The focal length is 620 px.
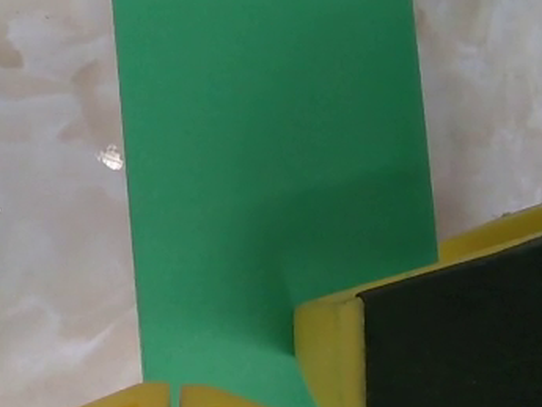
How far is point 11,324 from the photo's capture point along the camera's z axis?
0.390 feet

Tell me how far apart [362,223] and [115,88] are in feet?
0.308

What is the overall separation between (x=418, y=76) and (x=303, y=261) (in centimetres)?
8.3

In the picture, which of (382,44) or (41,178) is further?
(382,44)

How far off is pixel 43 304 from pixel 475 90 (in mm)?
188

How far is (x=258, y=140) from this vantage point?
168 mm

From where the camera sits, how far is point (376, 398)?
10.0 cm

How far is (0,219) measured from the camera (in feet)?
0.386

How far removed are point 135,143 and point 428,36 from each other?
0.427ft

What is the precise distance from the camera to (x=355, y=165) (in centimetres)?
19.8

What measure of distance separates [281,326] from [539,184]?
0.162m

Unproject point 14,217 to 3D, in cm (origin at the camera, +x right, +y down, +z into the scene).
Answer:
(-5.2, 0.3, 12.0)

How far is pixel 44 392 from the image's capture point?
0.124 meters

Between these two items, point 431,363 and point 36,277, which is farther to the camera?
point 36,277

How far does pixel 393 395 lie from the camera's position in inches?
3.89

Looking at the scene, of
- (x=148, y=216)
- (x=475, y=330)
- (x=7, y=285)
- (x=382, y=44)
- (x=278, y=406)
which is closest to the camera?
(x=475, y=330)

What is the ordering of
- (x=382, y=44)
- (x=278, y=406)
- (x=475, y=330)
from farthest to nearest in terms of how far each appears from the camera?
(x=382, y=44) > (x=278, y=406) > (x=475, y=330)

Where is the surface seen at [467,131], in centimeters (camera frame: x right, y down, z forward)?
(7.2, -2.7, 24.4)

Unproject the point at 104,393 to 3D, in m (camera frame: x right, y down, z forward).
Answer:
(-0.037, 0.042, 0.134)

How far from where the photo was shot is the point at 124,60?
5.49 inches

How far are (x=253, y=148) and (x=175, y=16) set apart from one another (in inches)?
1.59

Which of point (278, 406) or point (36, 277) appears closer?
point (36, 277)

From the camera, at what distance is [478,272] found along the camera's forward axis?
0.092 metres
